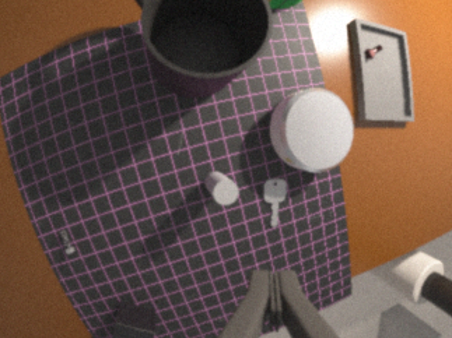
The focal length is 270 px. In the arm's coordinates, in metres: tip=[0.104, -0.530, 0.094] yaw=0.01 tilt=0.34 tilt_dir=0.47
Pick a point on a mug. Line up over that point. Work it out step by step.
Mug: pixel (202, 27)
Going straight down, the gripper lands at: (222, 212)
Error right in the picture ≈ -0.022 m
Error up in the picture ≈ 0.188 m
Picture right, in the arm's axes = (cos(yaw), sin(yaw)) = (cos(0.01), sin(0.01)) = (1.000, 0.010)
Picture up, in the arm's axes = (-sin(yaw), cos(yaw)) = (-0.010, 1.000)
Move = error right · picture right + error up · picture up = -0.022 · (1.000, 0.010) + 0.188 · (-0.010, 1.000) = (-0.024, 0.188) m
Goal = tip + move = (0.104, -0.530) + (-0.024, 0.188) = (0.080, -0.342) m
Distance to move = √((-0.024)² + 0.188²) = 0.190 m
Already lined up (within 0.02 m)? 0.190 ≥ 0.02, so no
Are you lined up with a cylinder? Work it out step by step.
Cylinder: pixel (221, 187)
Going straight down, the gripper lands at: (222, 212)
Error right in the picture ≈ -0.010 m
Error up in the picture ≈ 0.036 m
Picture right, in the arm's axes = (cos(yaw), sin(yaw)) = (cos(0.01), sin(0.01)) = (1.000, 0.010)
Picture up, in the arm's axes = (-sin(yaw), cos(yaw)) = (-0.010, 1.000)
Move = error right · picture right + error up · picture up = -0.010 · (1.000, 0.010) + 0.036 · (-0.010, 1.000) = (-0.010, 0.036) m
Goal = tip + move = (0.104, -0.530) + (-0.010, 0.036) = (0.094, -0.494) m
Distance to move = √((-0.010)² + 0.036²) = 0.037 m
Lined up (within 0.02 m)? 0.037 ≥ 0.02, so no
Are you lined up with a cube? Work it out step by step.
Cube: pixel (133, 330)
Going straight down, the gripper lands at: (222, 212)
Error right in the picture ≈ -0.104 m
Error up in the picture ≈ -0.106 m
Picture right, in the arm's axes = (cos(yaw), sin(yaw)) = (cos(0.01), sin(0.01)) = (1.000, 0.010)
Picture up, in the arm's axes = (-sin(yaw), cos(yaw)) = (-0.010, 1.000)
Move = error right · picture right + error up · picture up = -0.104 · (1.000, 0.010) + (-0.106) · (-0.010, 1.000) = (-0.103, -0.107) m
Goal = tip + move = (0.104, -0.530) + (-0.103, -0.107) = (0.001, -0.637) m
Distance to move = √((-0.103)² + (-0.107)²) = 0.149 m
Lined up (within 0.02 m)? 0.149 ≥ 0.02, so no
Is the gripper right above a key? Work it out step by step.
Key: pixel (274, 196)
Going straight down, the gripper lands at: (222, 212)
Error right in the picture ≈ 0.057 m
Error up in the picture ≈ 0.014 m
Picture right, in the arm's axes = (cos(yaw), sin(yaw)) = (cos(0.01), sin(0.01)) = (1.000, 0.010)
Picture up, in the arm's axes = (-sin(yaw), cos(yaw)) = (-0.010, 1.000)
Move = error right · picture right + error up · picture up = 0.057 · (1.000, 0.010) + 0.014 · (-0.010, 1.000) = (0.057, 0.015) m
Goal = tip + move = (0.104, -0.530) + (0.057, 0.015) = (0.161, -0.515) m
Distance to move = √(0.057² + 0.015²) = 0.059 m
Lined up (within 0.02 m)? 0.059 ≥ 0.02, so no
